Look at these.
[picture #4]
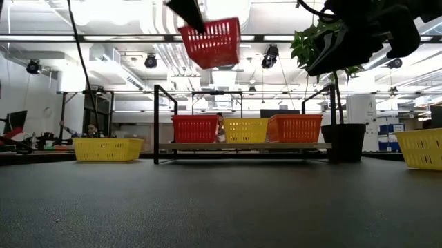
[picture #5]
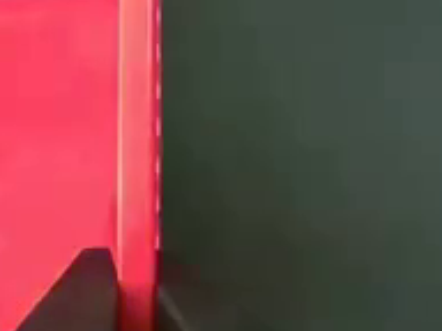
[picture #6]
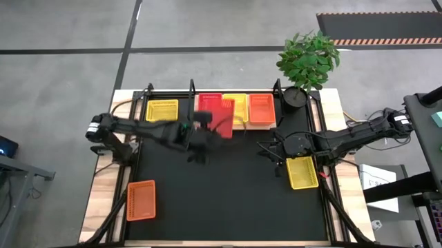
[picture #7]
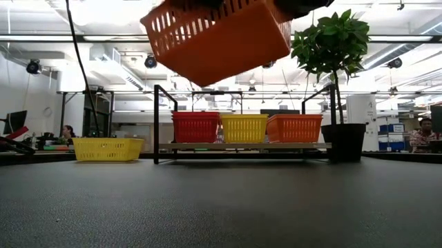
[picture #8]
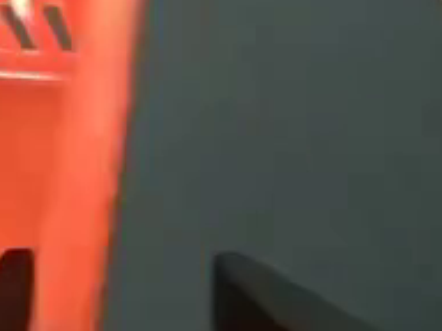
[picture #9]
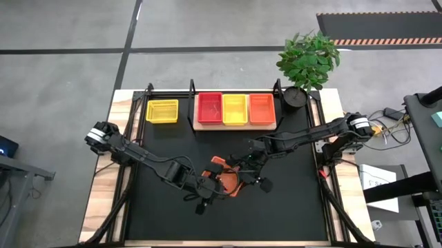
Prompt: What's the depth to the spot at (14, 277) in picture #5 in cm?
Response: 16.3 centimeters

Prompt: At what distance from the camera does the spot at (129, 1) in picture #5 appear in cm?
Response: 9.4 centimeters

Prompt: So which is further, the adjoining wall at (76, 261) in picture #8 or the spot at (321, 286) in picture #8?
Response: the spot at (321, 286) in picture #8

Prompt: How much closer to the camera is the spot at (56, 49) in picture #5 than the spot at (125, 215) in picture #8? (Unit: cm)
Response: 10.9 centimeters

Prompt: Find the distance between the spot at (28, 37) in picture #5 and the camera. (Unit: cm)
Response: 16.5 centimeters

